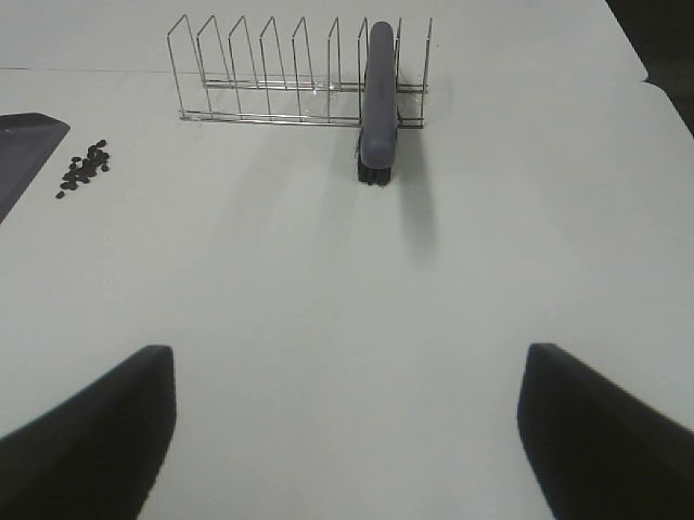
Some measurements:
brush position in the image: <378, 98>
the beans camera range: 23.5 inches
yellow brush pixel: not in view
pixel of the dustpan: <22, 151>
